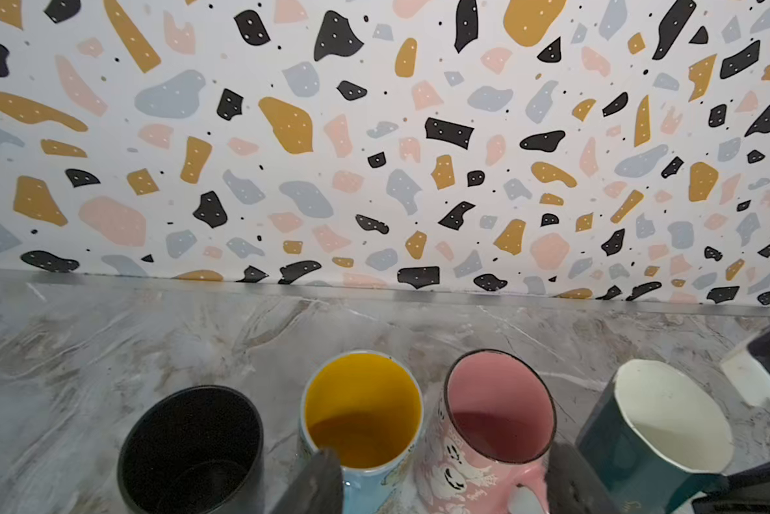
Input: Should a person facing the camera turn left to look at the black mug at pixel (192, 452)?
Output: No.
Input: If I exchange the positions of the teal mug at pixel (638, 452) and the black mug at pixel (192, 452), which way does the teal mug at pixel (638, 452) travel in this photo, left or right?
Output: Left.
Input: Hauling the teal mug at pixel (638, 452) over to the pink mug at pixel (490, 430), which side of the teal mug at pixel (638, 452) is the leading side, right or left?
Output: Left.
